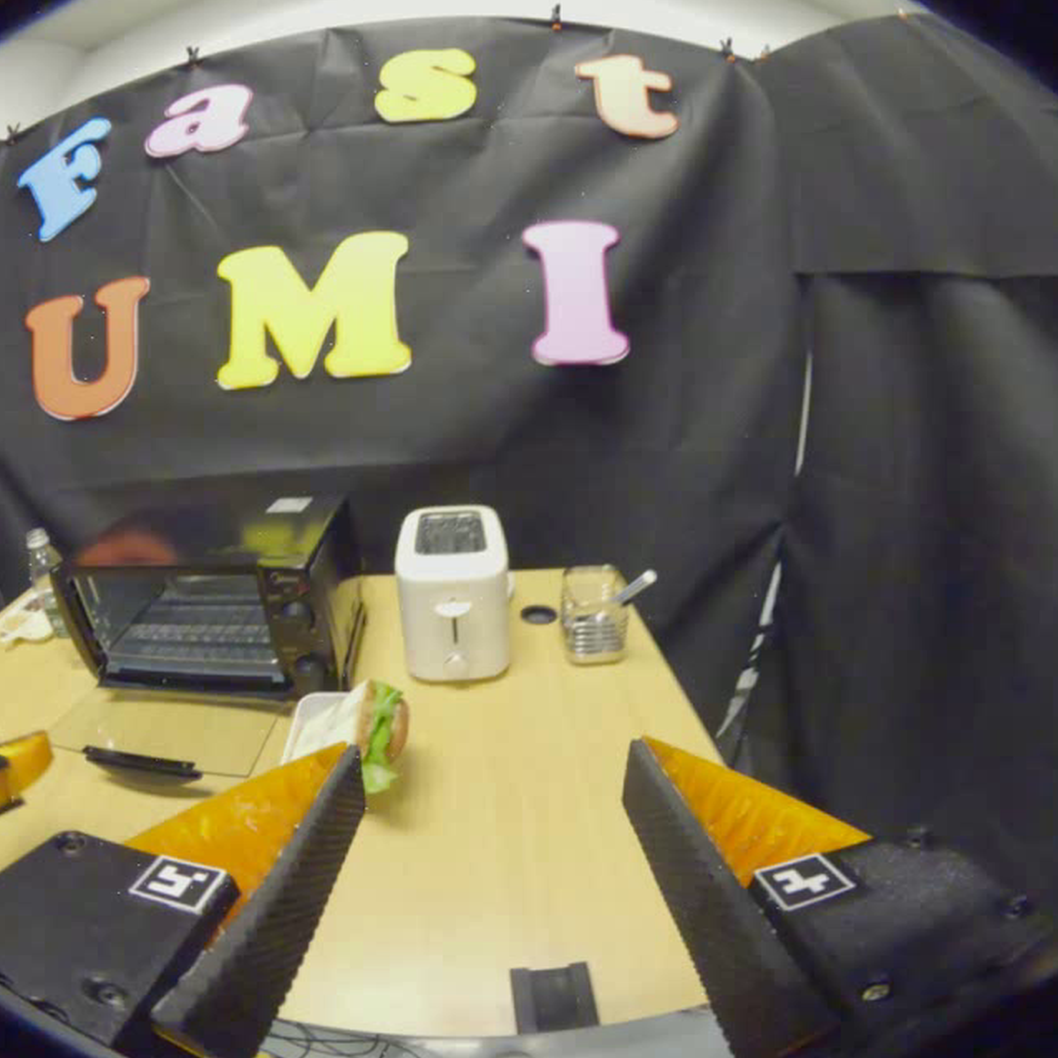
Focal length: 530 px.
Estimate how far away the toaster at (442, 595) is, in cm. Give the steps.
Physical size ≈ 12.9 cm
Opposite edges: (400, 600), (513, 587)
Apparent size = √((513 - 400)² + (600 - 587)²) = 114 px
Distance from the camera = focal length · physical size / apparent size = 530 · 12.9 / 114 = 60.0 cm
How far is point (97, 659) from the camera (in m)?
0.549
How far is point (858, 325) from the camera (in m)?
0.607
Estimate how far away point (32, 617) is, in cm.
71.4
